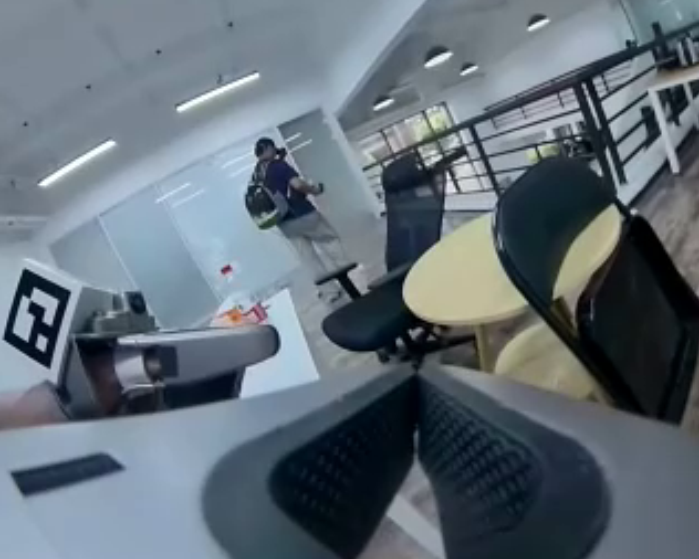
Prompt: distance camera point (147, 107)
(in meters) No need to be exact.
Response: 4.49 m

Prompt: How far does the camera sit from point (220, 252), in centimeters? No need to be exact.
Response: 537 cm

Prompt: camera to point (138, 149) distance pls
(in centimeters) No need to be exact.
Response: 467 cm

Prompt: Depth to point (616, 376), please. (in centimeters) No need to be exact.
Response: 48 cm

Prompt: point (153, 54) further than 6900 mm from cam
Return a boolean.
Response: False

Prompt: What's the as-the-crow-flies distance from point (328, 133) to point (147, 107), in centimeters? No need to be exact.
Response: 291 cm

